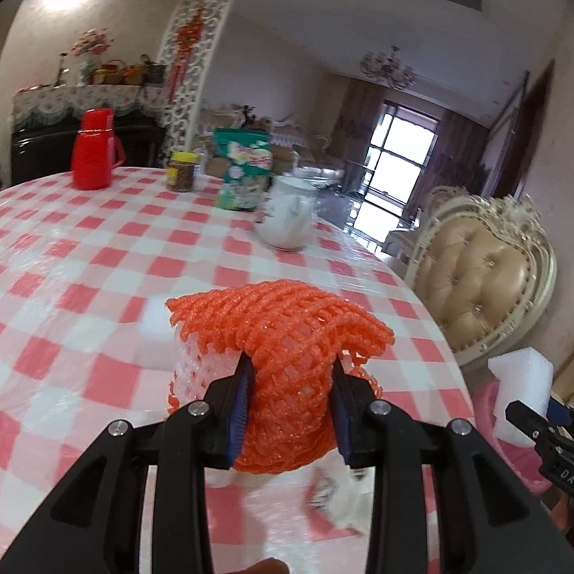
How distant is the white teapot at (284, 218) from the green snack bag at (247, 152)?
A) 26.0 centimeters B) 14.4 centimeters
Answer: A
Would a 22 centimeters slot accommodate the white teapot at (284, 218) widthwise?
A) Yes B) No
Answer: A
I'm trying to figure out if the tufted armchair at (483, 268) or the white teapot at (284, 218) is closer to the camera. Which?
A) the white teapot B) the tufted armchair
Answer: A
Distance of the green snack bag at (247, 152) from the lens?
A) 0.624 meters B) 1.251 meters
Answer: A
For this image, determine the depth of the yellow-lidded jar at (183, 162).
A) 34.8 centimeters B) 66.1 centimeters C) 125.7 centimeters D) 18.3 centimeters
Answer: B
